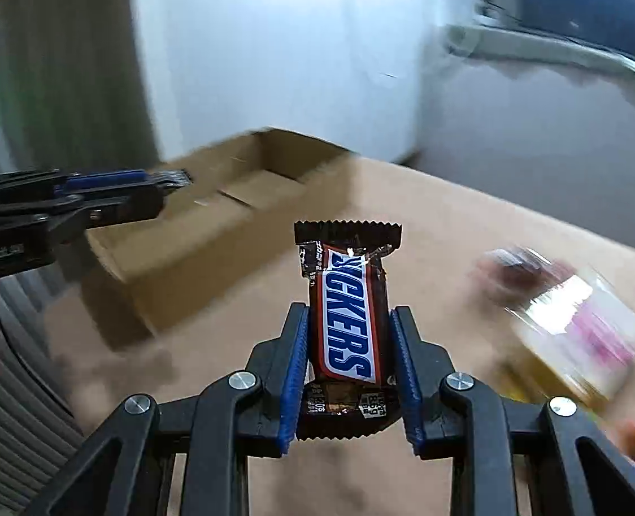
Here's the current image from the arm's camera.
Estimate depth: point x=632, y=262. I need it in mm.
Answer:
approximately 249 millimetres
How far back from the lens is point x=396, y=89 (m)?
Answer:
approximately 0.654 metres
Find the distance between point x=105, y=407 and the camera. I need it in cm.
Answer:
approximately 19.8 centimetres
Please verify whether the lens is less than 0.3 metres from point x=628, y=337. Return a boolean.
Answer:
true
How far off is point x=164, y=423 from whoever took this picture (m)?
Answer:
approximately 0.071 metres
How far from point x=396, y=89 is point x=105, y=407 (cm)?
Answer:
approximately 72.0 centimetres
